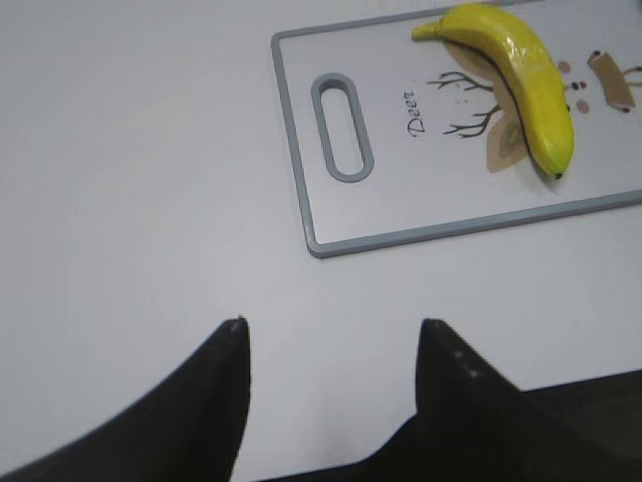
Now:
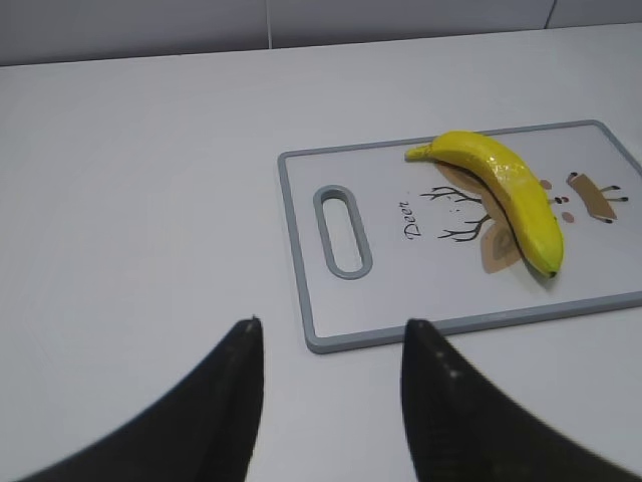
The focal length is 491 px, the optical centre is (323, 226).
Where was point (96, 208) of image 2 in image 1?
[81, 104]
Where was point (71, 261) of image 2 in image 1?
[64, 165]
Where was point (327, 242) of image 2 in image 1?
[326, 141]
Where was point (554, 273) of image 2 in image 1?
[560, 175]
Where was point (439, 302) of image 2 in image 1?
[440, 205]
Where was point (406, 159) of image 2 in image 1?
[413, 38]
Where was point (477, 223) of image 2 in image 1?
[486, 115]
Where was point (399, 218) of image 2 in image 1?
[403, 111]
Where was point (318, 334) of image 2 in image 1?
[319, 241]
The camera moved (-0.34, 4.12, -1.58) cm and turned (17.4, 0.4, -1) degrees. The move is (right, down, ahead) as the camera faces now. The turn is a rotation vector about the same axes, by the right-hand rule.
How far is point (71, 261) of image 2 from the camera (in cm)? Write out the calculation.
Match in image 1: (64, 165)
Lens distortion: small
Corrected for the turn = (64, 165) rotated by (-17.4, -0.4, 1) degrees = (57, 311)
Disparity in y = 311 − 261 = 50 px
Pixels from centre = 311 − 226 = 85 px
Depth = (focal length × move down − pixels from centre × move ahead) ÷ disparity = (491 × 4.12 − 85 × (-1.58)) ÷ 50 = (2022.92 − (-134.3)) ÷ 50 = 2157.22 ÷ 50 = 43.1 cm
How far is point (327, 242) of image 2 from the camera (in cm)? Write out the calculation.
Match in image 1: (326, 141)
Lens distortion: small
Corrected for the turn = (326, 141) rotated by (-17.4, -0.4, 1) degrees = (323, 291)
Disparity in y = 291 − 242 = 49 px
Pixels from centre = 291 − 226 = 65 px
Depth = (focal length × move down − pixels from centre × move ahead) ÷ disparity = (491 × 4.12 − 65 × (-1.58)) ÷ 49 = (2022.92 − (-102.7)) ÷ 49 = 2125.62 ÷ 49 = 43.4 cm
